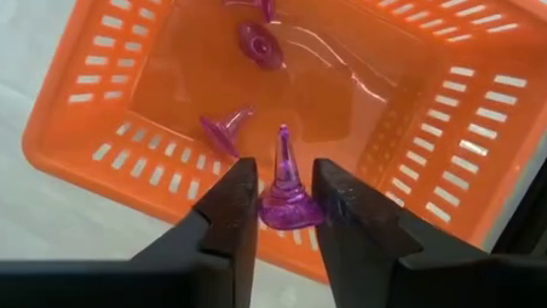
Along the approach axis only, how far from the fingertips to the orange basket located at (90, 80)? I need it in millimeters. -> 33mm
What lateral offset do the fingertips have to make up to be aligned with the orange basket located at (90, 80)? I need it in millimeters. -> left 67mm
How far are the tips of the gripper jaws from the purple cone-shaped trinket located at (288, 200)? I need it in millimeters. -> 13mm
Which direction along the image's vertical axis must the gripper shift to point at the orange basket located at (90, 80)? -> up
